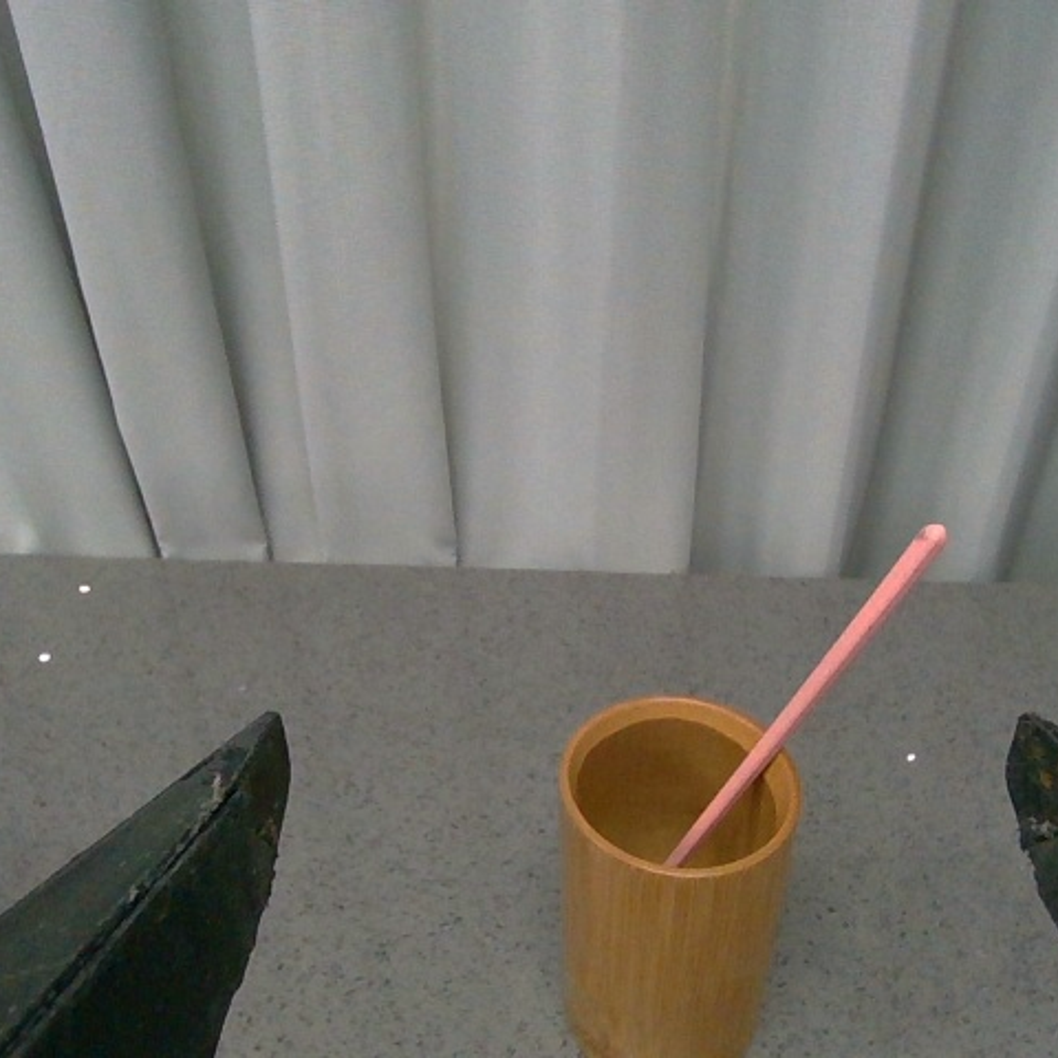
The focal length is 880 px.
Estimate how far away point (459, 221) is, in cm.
54.4
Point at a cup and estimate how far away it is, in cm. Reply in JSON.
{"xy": [668, 946], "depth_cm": 28.6}
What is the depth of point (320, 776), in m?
0.47
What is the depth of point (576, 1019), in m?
0.34
